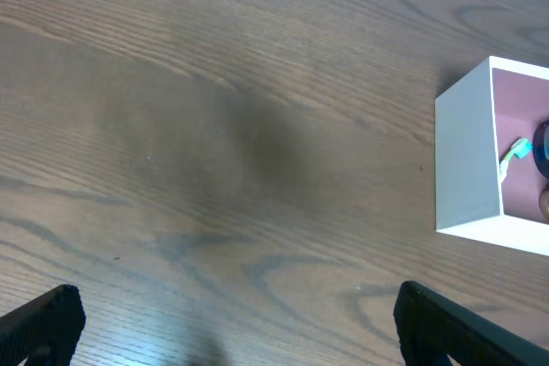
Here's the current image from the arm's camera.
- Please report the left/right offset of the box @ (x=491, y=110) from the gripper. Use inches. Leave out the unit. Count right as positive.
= 10.7
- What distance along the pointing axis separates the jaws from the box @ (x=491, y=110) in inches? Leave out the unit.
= 10.8
